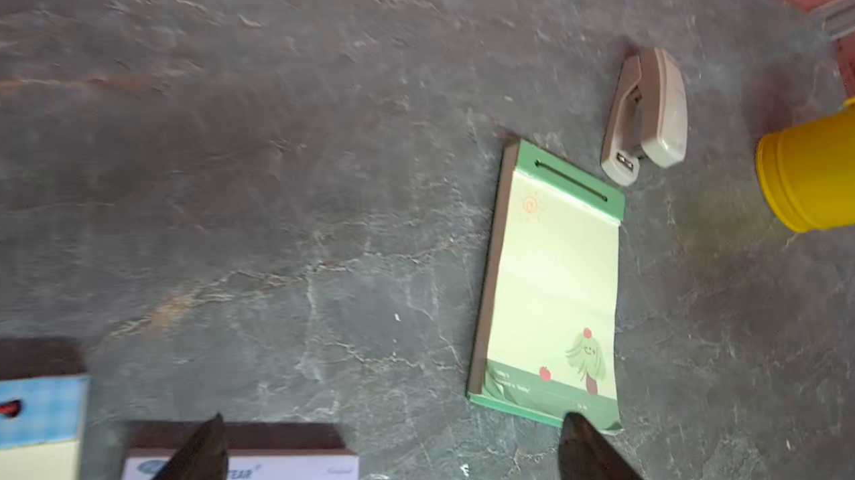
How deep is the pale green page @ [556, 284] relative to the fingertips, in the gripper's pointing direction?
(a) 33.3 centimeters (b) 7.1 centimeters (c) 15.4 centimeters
c
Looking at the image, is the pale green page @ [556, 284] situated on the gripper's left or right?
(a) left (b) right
b
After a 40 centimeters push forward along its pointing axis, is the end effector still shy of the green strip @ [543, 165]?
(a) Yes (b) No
b
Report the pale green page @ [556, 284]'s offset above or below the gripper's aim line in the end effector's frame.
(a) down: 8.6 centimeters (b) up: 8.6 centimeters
a
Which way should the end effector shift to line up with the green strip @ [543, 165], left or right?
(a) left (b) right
b
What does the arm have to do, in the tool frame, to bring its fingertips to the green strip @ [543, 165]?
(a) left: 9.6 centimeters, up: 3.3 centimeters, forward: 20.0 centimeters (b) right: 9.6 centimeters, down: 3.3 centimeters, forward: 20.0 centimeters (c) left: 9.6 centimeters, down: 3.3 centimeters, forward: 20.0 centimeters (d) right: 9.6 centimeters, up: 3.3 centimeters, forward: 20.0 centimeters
b
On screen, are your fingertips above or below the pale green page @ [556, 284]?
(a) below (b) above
a
